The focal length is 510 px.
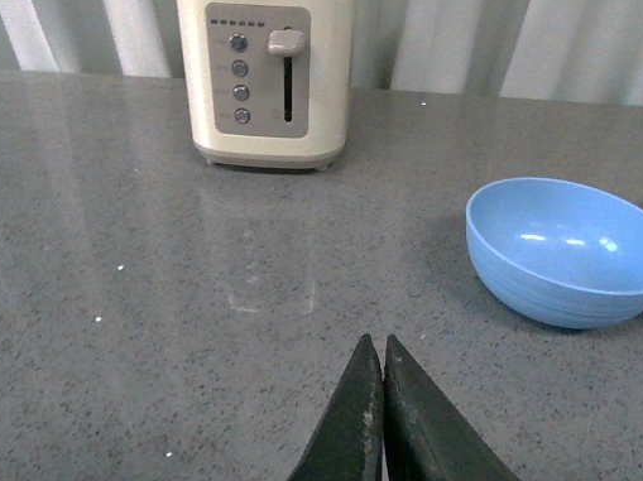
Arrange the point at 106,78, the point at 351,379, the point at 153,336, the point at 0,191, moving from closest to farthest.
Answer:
the point at 351,379 → the point at 153,336 → the point at 0,191 → the point at 106,78

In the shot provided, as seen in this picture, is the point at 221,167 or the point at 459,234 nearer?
the point at 459,234

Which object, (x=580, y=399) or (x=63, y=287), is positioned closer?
(x=580, y=399)

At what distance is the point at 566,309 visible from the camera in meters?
0.29

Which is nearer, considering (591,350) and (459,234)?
(591,350)

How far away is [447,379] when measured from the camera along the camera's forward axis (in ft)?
0.95

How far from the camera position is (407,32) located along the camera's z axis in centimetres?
68.1

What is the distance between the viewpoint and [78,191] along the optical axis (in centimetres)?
45.9

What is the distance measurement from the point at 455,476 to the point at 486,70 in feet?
2.43

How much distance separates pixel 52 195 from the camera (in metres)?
0.45

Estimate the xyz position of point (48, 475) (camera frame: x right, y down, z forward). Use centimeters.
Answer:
(-12.9, 11.1, 23.5)

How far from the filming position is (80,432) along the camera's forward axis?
0.25 metres

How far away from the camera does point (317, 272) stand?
37.1cm

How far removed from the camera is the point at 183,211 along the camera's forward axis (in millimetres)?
435

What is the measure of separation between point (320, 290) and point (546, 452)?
6.66 inches

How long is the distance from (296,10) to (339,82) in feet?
0.23

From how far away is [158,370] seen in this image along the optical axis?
29.0 cm

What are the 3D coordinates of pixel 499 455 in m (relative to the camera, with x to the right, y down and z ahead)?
(0.090, 0.108, 0.251)

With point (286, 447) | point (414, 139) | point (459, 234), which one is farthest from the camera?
point (414, 139)

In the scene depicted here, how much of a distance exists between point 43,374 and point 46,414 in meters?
0.03

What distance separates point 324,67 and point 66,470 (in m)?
0.34

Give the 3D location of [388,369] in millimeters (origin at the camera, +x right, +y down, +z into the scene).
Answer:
(12, 22, 87)

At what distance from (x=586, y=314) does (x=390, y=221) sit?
0.18 meters
